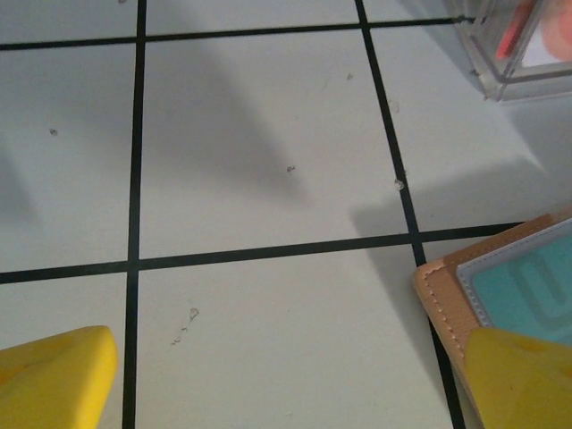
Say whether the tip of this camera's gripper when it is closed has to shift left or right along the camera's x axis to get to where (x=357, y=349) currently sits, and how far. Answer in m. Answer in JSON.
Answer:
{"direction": "right", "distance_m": 0.022}

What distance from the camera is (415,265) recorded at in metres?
0.124

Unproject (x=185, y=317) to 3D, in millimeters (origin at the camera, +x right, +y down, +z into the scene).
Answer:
(-32, 33, 116)

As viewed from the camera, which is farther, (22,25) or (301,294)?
(22,25)

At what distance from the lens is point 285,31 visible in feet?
0.519

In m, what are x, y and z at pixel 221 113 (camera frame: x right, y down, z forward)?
(-0.025, -0.041, 0.142)

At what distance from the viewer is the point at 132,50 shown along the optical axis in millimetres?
151

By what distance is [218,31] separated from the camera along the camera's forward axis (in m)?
0.156

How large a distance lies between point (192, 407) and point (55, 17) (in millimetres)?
171

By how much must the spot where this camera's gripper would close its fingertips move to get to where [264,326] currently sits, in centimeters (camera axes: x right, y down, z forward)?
(-0.8, 0.2, 2.2)

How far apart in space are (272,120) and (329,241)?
0.054 metres

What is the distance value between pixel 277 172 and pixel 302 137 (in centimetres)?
1.8

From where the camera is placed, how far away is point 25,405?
0.206ft

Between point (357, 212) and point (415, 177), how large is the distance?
0.027m

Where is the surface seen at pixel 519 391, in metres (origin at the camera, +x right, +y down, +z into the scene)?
(0.049, 0.037, 0.073)

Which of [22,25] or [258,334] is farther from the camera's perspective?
[22,25]

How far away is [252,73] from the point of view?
0.149m

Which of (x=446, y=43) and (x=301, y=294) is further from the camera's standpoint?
(x=446, y=43)

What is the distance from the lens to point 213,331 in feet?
0.376

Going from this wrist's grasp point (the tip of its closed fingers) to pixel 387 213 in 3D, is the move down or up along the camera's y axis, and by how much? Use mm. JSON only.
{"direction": "up", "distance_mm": 35}

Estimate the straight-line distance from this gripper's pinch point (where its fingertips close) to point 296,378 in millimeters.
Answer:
24

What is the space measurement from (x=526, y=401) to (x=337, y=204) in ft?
0.257

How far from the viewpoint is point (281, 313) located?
117 millimetres

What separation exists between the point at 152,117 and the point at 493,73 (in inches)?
5.54

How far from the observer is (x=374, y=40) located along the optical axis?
0.156 m
